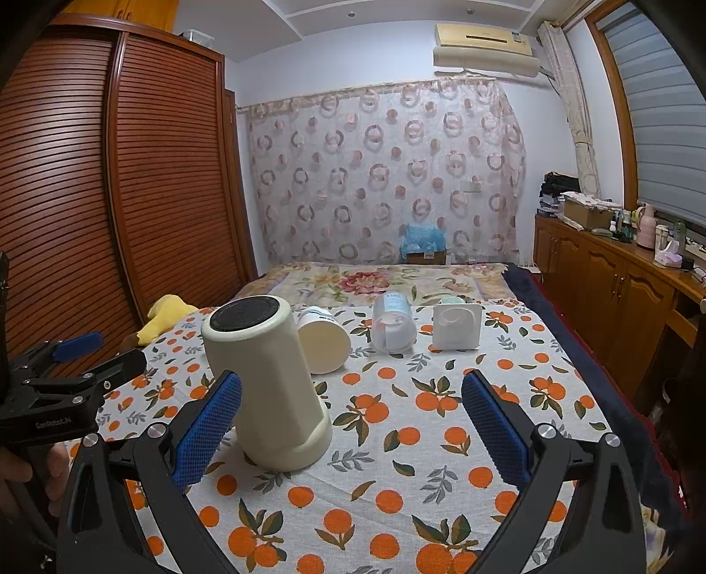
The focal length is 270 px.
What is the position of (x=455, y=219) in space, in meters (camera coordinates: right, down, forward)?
(0.837, -0.628, 2.015)

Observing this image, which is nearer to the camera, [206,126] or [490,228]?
[206,126]

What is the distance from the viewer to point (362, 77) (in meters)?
1.695

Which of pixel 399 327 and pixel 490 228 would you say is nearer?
pixel 399 327

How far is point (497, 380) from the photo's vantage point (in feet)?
0.880

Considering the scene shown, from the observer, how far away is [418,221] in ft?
6.907

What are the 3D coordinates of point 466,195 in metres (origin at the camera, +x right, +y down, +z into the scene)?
(0.910, -0.812, 1.916)

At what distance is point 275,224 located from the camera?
2.343 metres

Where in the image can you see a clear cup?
(392, 329)

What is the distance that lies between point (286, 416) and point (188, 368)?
0.840 ft

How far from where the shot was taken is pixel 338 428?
24.2 centimetres

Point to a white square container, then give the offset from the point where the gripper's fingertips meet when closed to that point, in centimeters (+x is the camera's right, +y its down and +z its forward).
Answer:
(456, 326), offset (13.3, 0.1, 19.8)

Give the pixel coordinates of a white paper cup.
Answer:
[324, 345]

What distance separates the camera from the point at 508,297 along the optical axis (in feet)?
3.413

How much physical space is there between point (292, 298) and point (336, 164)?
1375 millimetres

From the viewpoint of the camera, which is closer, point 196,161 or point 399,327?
point 399,327

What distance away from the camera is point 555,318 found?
32.50 inches

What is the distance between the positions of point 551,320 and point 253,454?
1047 mm

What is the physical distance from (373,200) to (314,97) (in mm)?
1063

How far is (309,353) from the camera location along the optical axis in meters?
0.312
